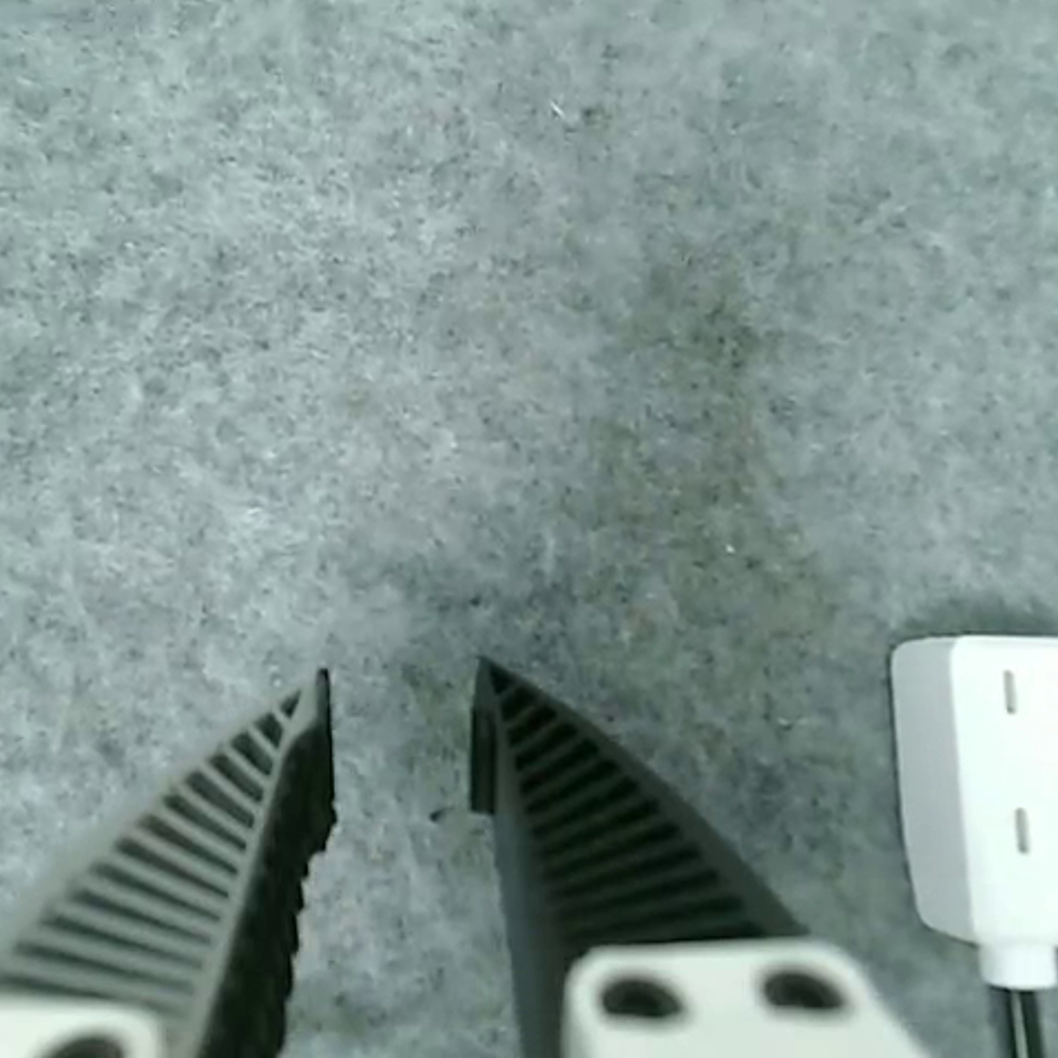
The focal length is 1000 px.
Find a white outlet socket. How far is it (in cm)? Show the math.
Position in the image: (1014, 780)
Opposite edges: (999, 636), (1030, 991)
Size in pixels = √((1030 − 999)² + (991 − 636)²) = 356 px
True size ≈ 5.1 cm
Depth = focal length × true size ÷ size in pixels = 1000 × 5.1 ÷ 356 = 14.3 cm
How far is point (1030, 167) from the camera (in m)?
0.15
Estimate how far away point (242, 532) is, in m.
0.15
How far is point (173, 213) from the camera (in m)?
0.15
